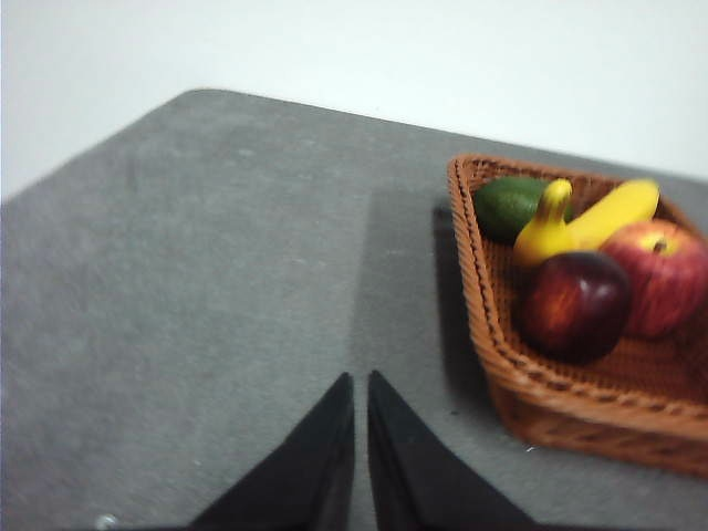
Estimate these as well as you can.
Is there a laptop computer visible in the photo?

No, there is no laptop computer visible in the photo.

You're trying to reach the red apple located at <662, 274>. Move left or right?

Right.

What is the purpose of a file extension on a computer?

A file extension indicates the format of a file, which helps the operating system choose a suitable program to open it.

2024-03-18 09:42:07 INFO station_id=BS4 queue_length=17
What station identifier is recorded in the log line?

The recorded station identifier is BS4.

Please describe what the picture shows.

The picture shows a grey surface with a brown woven basket of fruit-like items in red, yellow and green on the right, and the dark fingers of a gripper at the bottom edge.

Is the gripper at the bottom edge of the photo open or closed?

The gripper is almost closed, with only a narrow gap between its fingertips.

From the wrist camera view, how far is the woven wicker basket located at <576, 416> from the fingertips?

Approximately 0.135 meters.

